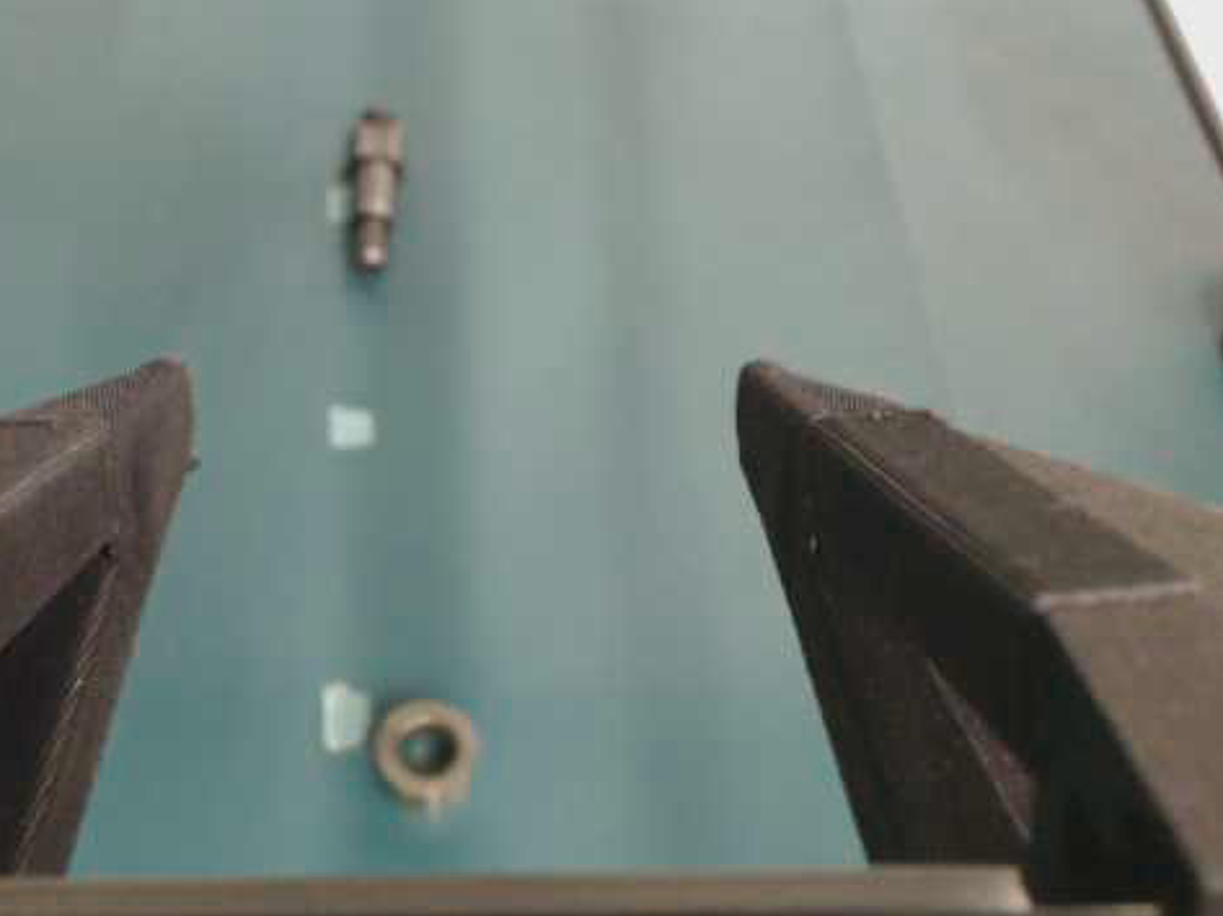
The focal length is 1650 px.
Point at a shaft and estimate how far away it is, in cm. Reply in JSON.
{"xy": [371, 190], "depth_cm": 49.8}
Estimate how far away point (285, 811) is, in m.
0.39
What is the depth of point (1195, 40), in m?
0.61
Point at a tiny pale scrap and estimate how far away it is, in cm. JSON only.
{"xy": [342, 715], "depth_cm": 40.2}
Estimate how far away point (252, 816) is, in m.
0.38
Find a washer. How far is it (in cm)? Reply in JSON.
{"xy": [422, 751], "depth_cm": 39.4}
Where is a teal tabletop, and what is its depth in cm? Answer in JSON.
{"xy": [761, 94], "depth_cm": 56.3}
